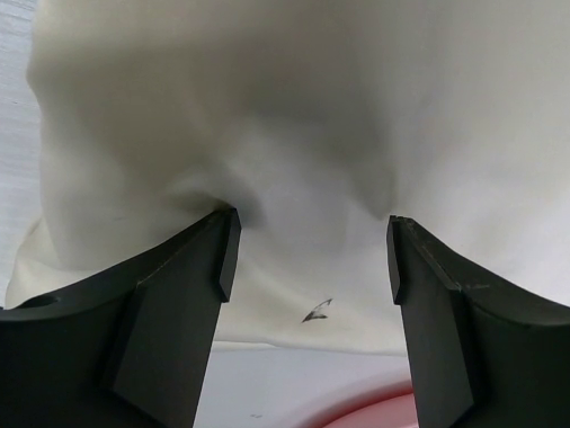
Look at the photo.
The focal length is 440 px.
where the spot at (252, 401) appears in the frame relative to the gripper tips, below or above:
below
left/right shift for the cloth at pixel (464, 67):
right 1.8 inches
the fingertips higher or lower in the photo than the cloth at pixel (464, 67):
lower
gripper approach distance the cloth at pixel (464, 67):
0.9 inches
